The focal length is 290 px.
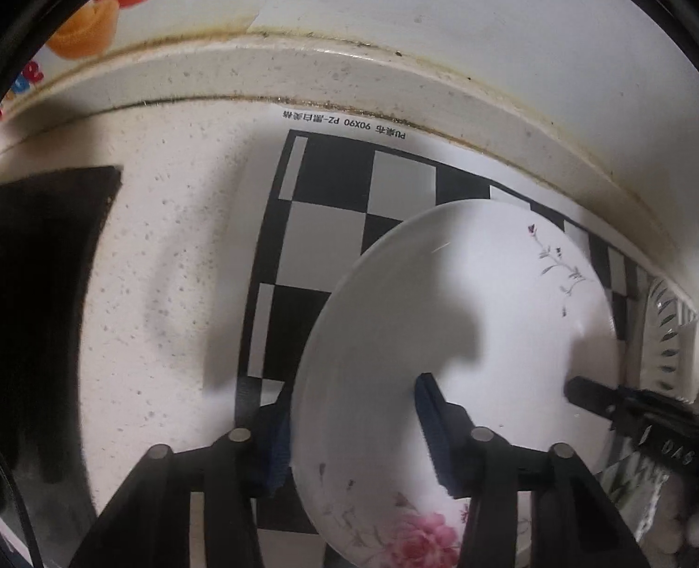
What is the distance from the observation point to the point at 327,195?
6.52 inches

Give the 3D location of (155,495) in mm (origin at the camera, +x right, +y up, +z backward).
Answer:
(-50, -52, -45)

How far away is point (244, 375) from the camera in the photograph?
140 mm

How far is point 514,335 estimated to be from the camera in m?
0.15

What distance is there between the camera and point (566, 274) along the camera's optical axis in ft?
0.44

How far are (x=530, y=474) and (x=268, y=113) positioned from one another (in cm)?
24.1

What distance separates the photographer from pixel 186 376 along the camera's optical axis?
0.14 m

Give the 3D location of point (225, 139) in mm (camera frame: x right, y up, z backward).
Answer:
(-86, 101, -167)

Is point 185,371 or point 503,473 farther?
point 185,371

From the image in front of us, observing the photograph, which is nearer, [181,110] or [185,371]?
[185,371]

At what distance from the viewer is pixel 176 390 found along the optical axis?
0.13 m

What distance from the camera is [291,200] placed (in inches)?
6.39

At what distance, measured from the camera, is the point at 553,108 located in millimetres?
158

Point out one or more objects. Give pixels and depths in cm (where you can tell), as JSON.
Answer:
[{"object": "checkered mat", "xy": [328, 221]}, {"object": "speckled counter", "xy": [169, 267], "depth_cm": 14.6}]

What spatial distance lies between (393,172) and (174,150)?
15.5 centimetres

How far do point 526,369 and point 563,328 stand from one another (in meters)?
0.04

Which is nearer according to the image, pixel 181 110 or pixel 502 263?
pixel 502 263

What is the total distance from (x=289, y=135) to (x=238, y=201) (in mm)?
58
